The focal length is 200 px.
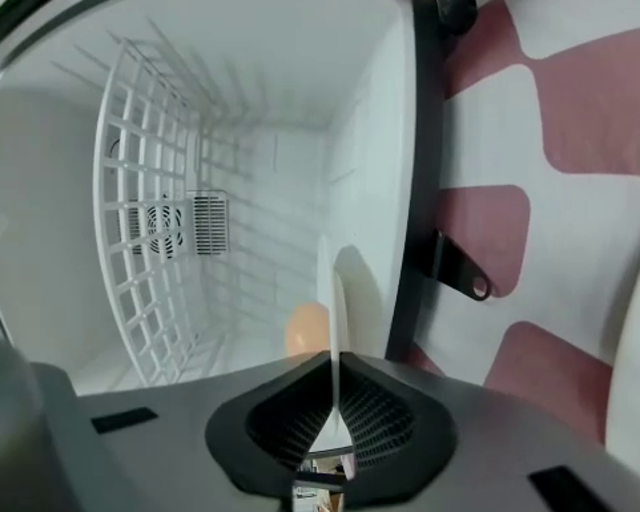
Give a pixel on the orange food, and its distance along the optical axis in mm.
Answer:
[306,326], 149 mm

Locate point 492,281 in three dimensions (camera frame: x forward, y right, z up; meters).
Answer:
(0.093, 0.100, -0.015)

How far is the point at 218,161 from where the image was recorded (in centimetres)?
26.8

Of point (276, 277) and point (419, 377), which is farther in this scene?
point (276, 277)

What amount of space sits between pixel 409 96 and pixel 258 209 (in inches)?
9.74

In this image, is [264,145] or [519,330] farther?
[264,145]

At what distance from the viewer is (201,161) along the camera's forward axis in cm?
26.4

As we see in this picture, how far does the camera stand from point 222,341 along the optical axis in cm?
29.5

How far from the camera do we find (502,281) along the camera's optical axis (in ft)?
0.285

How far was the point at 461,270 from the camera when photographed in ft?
0.326

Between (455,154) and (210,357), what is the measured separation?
0.364 metres

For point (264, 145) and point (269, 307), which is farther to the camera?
point (269, 307)

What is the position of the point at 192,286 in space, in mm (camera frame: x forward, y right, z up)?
(285, -197, -46)

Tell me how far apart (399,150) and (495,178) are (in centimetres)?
6.0

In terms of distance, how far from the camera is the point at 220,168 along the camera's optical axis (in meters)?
0.271

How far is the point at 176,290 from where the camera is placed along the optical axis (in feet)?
0.775

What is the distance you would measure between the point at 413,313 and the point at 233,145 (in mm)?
310

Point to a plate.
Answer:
(337, 307)

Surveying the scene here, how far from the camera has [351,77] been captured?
0.524ft
